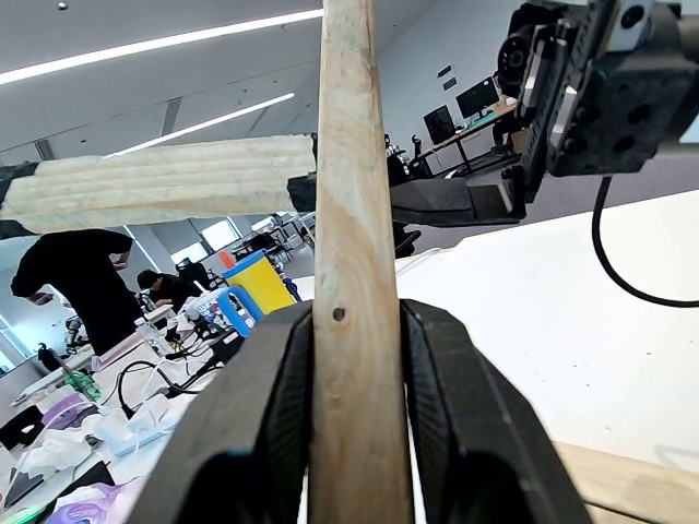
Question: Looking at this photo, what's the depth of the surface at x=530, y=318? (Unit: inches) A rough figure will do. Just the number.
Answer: 15

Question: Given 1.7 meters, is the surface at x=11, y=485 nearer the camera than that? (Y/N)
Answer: Y

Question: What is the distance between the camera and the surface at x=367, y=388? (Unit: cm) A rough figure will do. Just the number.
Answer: 8

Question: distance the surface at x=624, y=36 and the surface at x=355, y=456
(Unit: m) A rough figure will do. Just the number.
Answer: 0.14

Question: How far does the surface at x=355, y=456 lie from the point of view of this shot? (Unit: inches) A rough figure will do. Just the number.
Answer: 3

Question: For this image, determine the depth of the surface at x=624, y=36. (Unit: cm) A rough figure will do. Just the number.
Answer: 9

